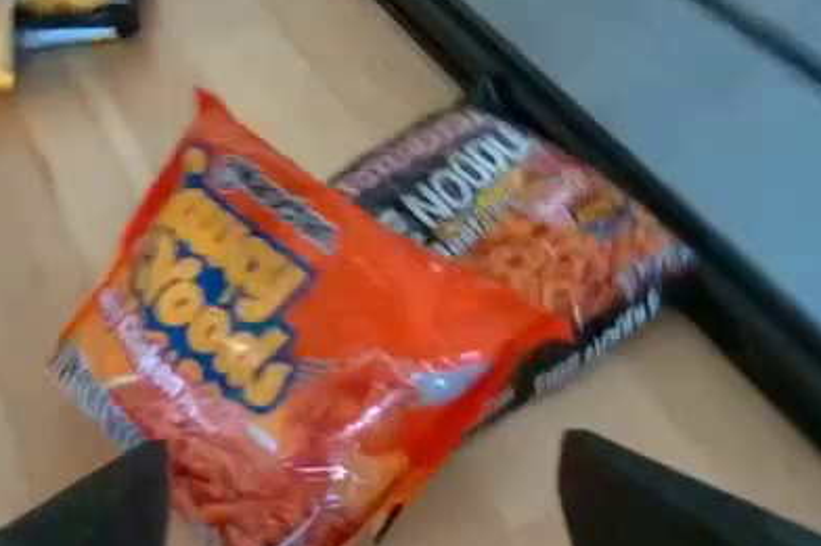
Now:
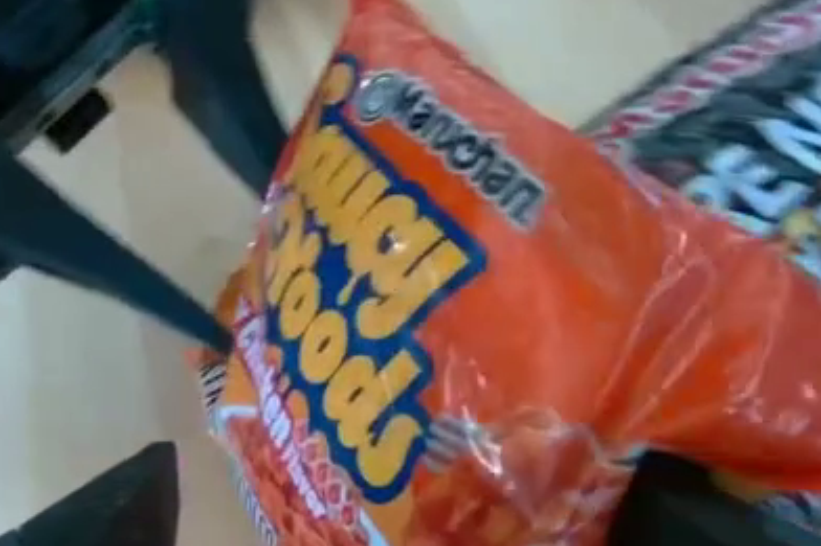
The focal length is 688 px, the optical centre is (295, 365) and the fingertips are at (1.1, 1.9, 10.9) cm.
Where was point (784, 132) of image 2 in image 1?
[414, 203]
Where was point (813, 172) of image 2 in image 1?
[427, 227]
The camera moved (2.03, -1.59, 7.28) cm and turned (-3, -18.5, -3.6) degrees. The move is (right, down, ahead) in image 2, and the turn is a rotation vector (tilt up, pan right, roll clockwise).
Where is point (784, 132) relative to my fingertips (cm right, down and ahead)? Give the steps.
In image 1: (414, 203)
Lens distortion: small
Corrected for the turn = (414, 203) rotated by (3, 18.5, 3.6) degrees = (683, 158)
Shift in x = 683 − 784 = -101 px
Pixels from centre = 683 − 295 = 388 px
Depth = (focal length × move right − pixels from centre × move ahead) ÷ shift = (688 × 2.03 − 388 × 7.28) ÷ (-101) = (1396.64 − 2824.64) ÷ (-101) = -1428 ÷ (-101) = 14.1 cm
Right of the camera ≈ 10.2 cm
Down from the camera ≈ -4.8 cm
Offset = (right, down, depth) − fingertips = (10.2, -4.8, 14.1) − (1.1, 1.9, 10.9) = (9.1, -6.7, 3.2) cm
Is that point where the fingertips would close? no
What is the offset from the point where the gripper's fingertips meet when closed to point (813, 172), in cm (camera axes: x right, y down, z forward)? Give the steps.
In image 1: (427, 227)
Lens distortion: small
Corrected for the turn = (427, 227) rotated by (3, 18.5, 3.6) degrees = (697, 186)
Shift in x = 697 − 813 = -116 px
Pixels from centre = 697 − 295 = 402 px
Depth = (focal length × move right − pixels from centre × move ahead) ÷ shift = (688 × 2.03 − 402 × 7.28) ÷ (-116) = (1396.64 − 2926.56) ÷ (-116) = -1529.92 ÷ (-116) = 13.2 cm
Right of the camera ≈ 10.1 cm
Down from the camera ≈ -3.8 cm
Offset = (right, down, depth) − fingertips = (10.1, -3.8, 13.2) − (1.1, 1.9, 10.9) = (9.0, -5.7, 2.3) cm
Is that point where the fingertips would close? no
